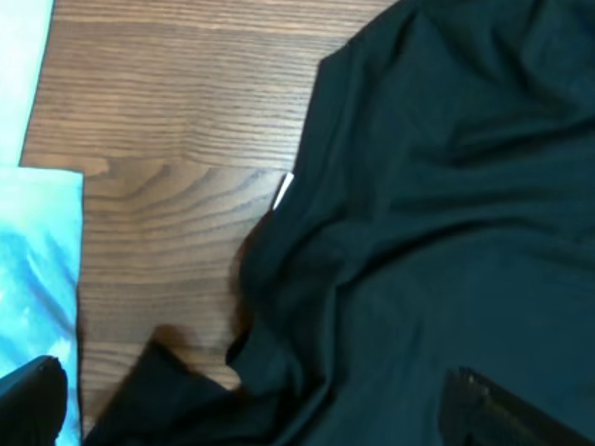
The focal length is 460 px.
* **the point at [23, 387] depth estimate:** 8 cm
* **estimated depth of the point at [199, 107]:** 30 cm
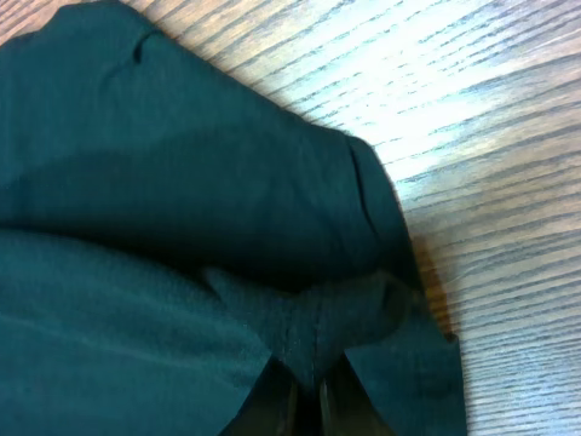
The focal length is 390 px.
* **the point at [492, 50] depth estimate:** 15 cm
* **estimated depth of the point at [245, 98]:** 18 cm
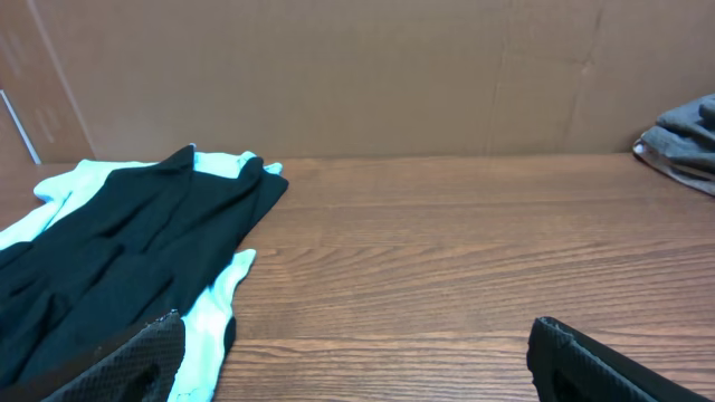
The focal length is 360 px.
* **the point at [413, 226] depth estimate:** 44 cm
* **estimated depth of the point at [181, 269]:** 32 cm
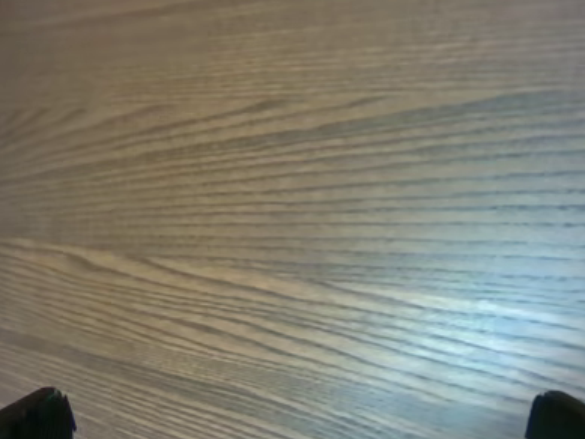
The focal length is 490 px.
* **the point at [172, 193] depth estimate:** 35 cm
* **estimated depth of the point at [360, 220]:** 29 cm
